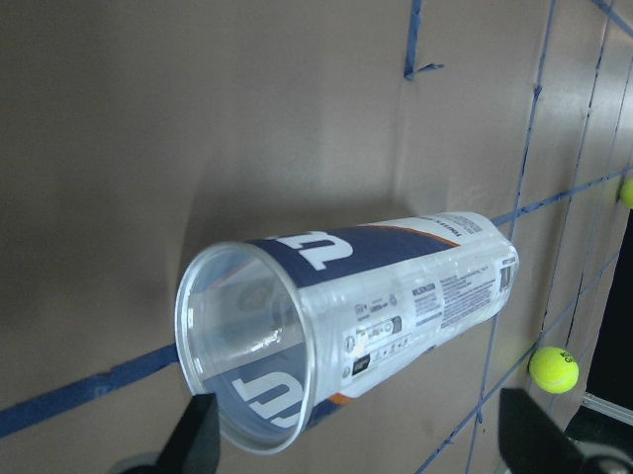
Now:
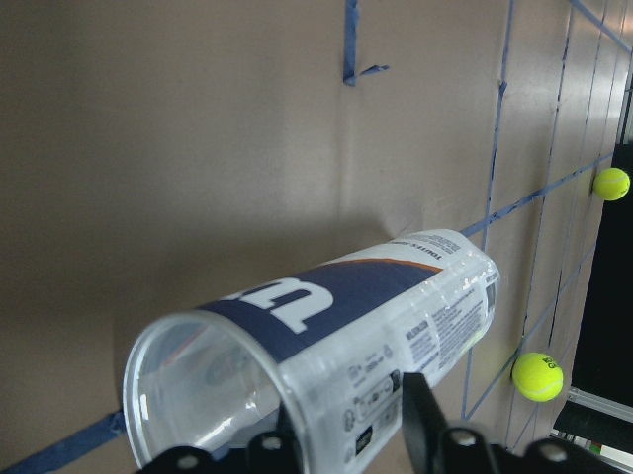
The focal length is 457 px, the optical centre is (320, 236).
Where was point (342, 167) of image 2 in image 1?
[397, 150]
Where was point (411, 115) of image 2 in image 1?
[457, 109]
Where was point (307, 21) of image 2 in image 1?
[380, 24]
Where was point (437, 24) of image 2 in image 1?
[484, 30]
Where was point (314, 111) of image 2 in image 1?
[379, 99]
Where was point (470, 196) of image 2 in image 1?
[501, 188]
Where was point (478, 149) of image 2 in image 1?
[512, 146]
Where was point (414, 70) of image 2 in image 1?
[462, 70]
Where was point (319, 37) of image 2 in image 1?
[389, 38]
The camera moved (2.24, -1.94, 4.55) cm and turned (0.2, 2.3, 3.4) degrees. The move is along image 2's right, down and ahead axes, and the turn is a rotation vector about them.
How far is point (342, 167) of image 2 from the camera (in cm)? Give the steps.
Same point in image 1: (397, 150)
Lens distortion: small
With the camera's turn undone = (397, 150) rotated by (-0.2, -2.3, -3.4) degrees = (373, 148)
Shift in x = 373 - 342 = 31 px
Pixels from centre = 373 - 320 = 53 px
Depth = (focal length × move right - pixels from centre × move ahead) / shift = (457 × 2.24 - 53 × 4.55) / 31 = (1023.68 - 241.15) / 31 = 782.53 / 31 = 25.2 cm
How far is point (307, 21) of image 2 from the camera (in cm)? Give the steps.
Same point in image 1: (380, 24)
Lens distortion: small
With the camera's turn undone = (380, 24) rotated by (-0.2, -2.3, -3.4) degrees = (349, 24)
Shift in x = 349 - 307 = 42 px
Pixels from centre = 349 - 320 = 29 px
Depth = (focal length × move right - pixels from centre × move ahead) / shift = (457 × 2.24 - 29 × 4.55) / 42 = (1023.68 - 131.95) / 42 = 891.73 / 42 = 21.2 cm
